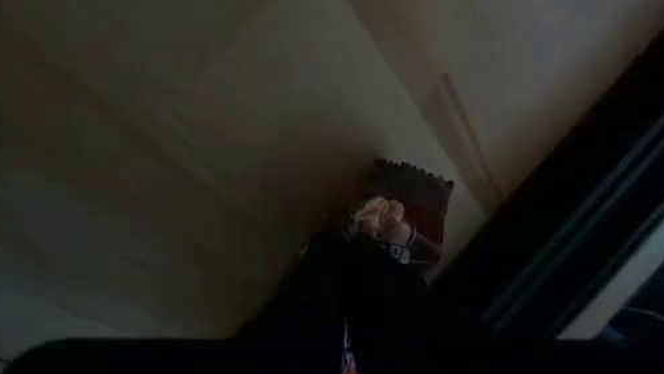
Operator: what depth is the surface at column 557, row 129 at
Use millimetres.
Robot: 150
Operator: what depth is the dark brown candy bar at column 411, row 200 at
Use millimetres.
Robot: 114
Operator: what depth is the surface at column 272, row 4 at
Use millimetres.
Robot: 84
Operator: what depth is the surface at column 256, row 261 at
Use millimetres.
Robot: 111
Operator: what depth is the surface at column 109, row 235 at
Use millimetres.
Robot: 88
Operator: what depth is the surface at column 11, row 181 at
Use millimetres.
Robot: 74
